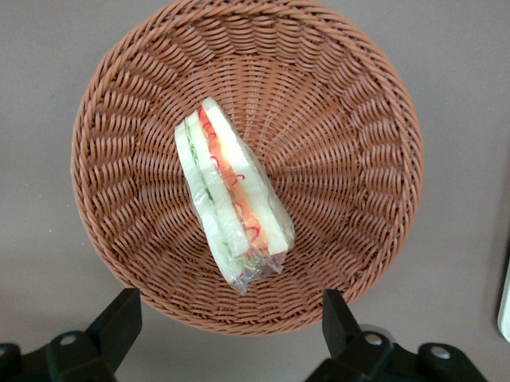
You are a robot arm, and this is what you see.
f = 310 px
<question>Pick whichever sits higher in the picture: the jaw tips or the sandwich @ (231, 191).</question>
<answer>the sandwich @ (231, 191)</answer>
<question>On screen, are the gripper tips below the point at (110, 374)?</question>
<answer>no</answer>
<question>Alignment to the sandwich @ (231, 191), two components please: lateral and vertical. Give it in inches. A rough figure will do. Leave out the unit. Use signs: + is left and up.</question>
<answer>(0, 2)</answer>
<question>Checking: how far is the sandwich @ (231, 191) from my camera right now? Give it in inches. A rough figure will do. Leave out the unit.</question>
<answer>9</answer>
